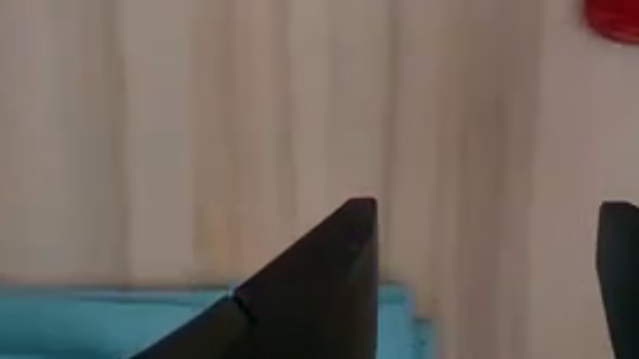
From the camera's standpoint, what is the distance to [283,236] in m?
0.272

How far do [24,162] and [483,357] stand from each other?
0.575 ft

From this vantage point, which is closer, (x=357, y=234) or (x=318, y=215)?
(x=357, y=234)

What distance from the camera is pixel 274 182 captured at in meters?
0.269

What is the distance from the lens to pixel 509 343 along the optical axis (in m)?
0.271

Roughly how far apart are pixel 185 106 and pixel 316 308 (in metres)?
0.202

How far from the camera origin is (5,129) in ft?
0.901

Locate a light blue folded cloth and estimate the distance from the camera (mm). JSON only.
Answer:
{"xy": [19, 348], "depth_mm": 280}

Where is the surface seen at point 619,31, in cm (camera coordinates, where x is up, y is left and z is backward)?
(4.9, -9.9, -23.7)

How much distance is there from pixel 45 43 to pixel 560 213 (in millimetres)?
188

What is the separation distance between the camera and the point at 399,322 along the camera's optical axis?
0.865ft

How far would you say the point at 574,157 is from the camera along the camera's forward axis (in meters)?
0.256

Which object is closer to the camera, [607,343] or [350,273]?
[350,273]

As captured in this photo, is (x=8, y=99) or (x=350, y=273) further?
(x=8, y=99)

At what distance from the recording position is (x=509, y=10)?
24.9 centimetres

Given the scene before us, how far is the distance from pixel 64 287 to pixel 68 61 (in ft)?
0.261

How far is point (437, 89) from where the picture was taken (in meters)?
0.257

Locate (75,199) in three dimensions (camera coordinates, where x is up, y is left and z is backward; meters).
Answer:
(-0.006, 0.083, -0.277)
